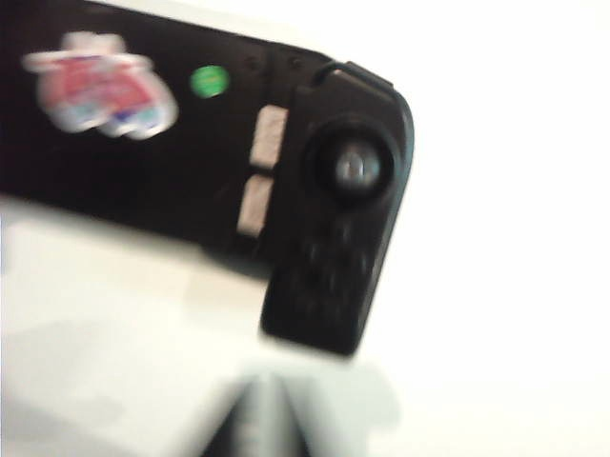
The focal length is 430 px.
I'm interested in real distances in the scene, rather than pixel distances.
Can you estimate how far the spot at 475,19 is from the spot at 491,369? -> 15.6 cm.
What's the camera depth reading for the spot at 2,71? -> 16.6 cm.
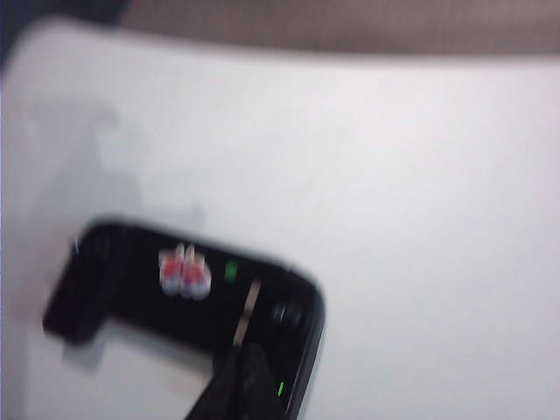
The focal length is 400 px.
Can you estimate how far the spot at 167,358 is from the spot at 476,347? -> 23.2 cm.
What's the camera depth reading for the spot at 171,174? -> 37.6 cm.
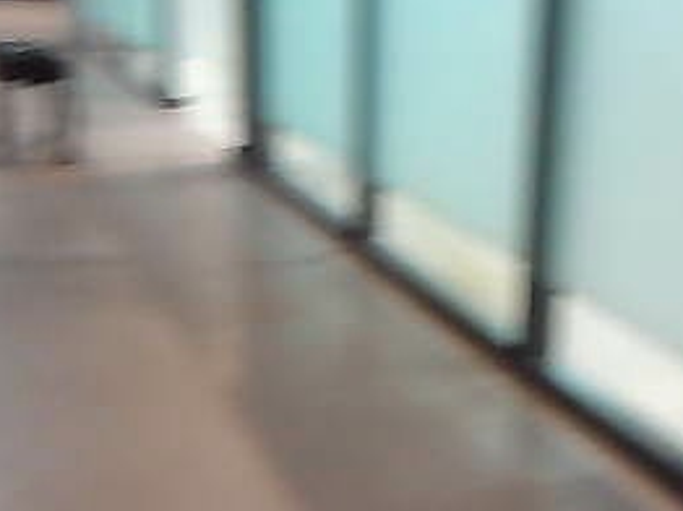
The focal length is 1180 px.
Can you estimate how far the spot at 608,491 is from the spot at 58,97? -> 296.4 cm.
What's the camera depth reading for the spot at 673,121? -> 208.1 cm.
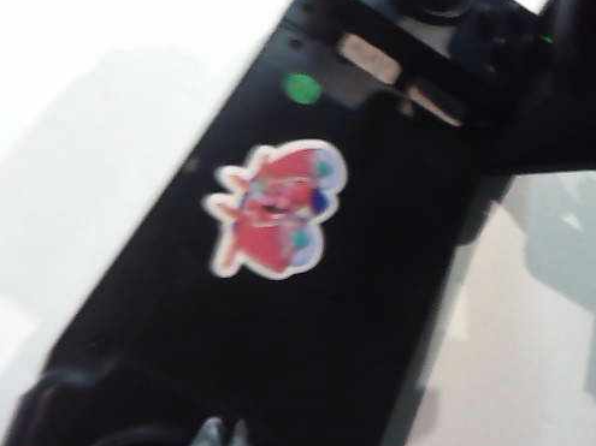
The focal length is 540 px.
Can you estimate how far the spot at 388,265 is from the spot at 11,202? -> 10.5 cm.
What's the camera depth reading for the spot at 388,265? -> 15.1 cm.
